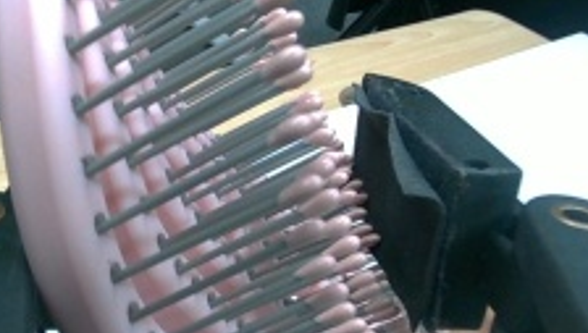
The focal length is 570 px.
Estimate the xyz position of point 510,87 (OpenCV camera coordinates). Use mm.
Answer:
(161, -60, 461)

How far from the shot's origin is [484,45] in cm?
55.5

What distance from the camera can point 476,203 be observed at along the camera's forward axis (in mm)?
85

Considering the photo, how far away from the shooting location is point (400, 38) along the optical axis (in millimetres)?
540

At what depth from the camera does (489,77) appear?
467 millimetres

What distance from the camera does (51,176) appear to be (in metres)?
0.06

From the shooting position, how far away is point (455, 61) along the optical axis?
0.52 metres

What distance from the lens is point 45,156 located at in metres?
0.06

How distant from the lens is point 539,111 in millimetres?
440

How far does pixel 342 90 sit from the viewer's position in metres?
0.45

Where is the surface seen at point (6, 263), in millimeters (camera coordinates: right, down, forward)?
(-34, 12, 63)
